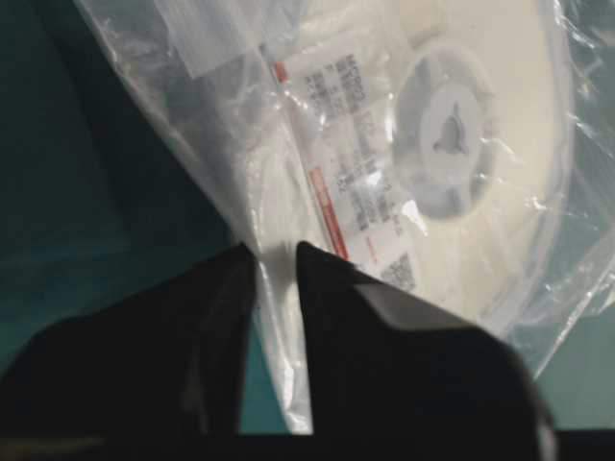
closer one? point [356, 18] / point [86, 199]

point [86, 199]

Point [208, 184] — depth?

17.0 centimetres

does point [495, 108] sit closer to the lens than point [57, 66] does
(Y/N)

N

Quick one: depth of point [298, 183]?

18.0 centimetres

